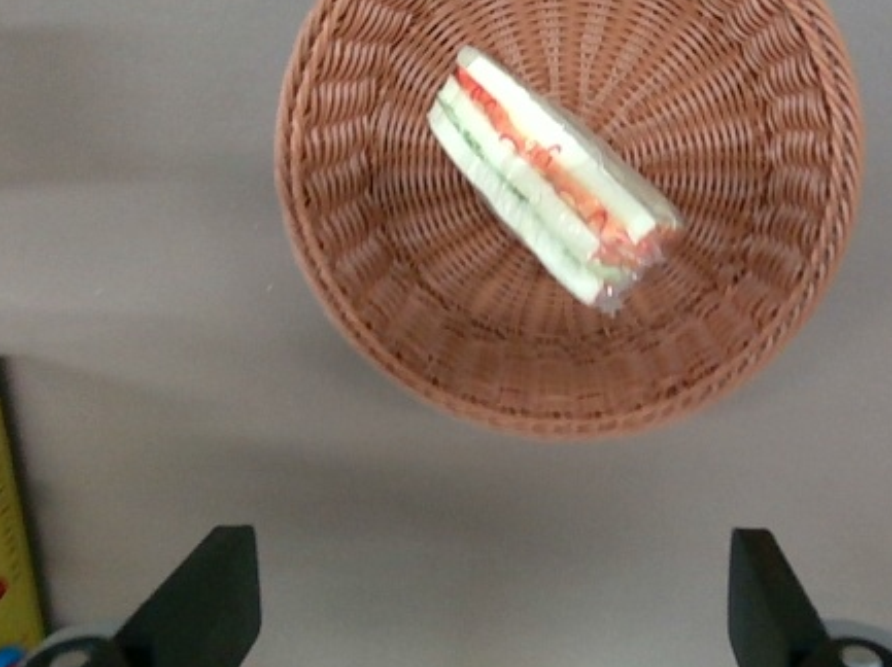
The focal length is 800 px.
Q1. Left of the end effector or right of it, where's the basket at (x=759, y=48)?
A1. Confirmed: right.

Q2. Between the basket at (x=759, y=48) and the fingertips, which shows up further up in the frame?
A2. The basket at (x=759, y=48) is further up in the frame.

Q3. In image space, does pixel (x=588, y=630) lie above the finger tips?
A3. No.

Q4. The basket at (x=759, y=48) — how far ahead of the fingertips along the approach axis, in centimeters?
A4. The basket at (x=759, y=48) is 27.2 cm ahead.

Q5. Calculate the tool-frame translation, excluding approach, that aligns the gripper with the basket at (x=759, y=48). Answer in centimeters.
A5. Go 11.6 cm right and 13.0 cm up.

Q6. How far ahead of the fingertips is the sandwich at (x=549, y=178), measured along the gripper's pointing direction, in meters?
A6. About 0.207 m.

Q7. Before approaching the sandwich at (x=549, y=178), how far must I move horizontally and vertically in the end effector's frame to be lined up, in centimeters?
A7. Go 0.8 cm right and 6.6 cm up.

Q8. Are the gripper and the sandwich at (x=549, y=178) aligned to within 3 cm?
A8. No

